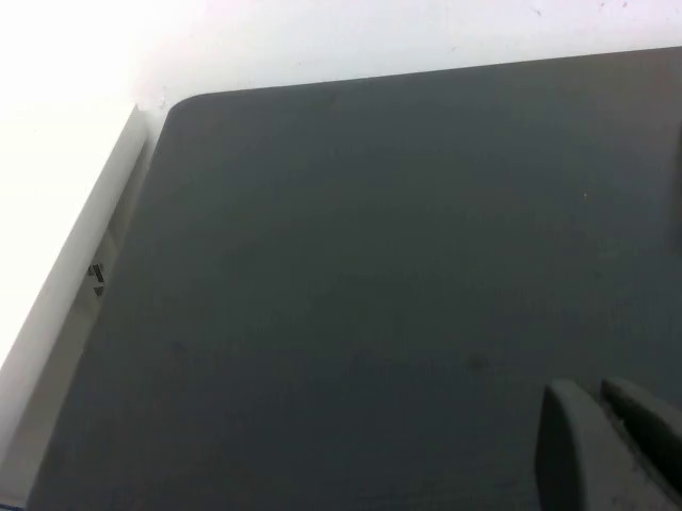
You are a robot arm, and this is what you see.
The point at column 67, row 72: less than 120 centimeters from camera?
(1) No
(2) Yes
2
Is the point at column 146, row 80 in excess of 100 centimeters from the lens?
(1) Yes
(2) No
2
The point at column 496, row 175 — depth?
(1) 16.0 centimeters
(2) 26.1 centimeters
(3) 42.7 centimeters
3
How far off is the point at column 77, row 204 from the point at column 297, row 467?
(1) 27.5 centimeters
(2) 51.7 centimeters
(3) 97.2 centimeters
1
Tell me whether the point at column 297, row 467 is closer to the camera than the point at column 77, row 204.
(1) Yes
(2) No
1
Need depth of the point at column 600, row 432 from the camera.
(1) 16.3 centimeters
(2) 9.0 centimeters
2
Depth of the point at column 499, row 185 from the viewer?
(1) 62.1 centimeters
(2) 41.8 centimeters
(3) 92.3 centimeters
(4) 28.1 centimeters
2
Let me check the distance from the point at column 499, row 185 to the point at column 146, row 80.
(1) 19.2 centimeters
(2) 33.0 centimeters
2
